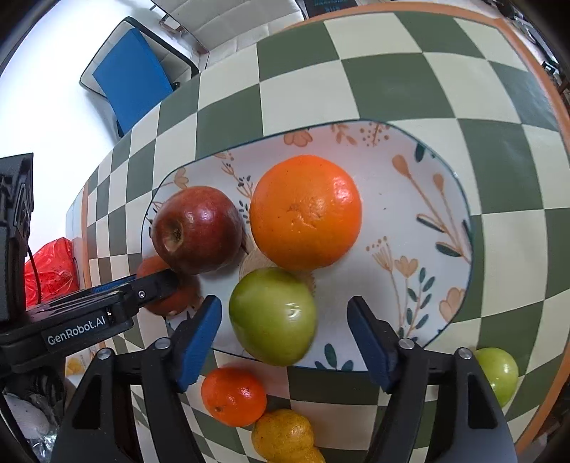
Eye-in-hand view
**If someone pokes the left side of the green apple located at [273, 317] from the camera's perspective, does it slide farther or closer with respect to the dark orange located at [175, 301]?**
farther

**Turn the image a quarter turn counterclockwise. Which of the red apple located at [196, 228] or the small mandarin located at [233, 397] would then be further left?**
the red apple

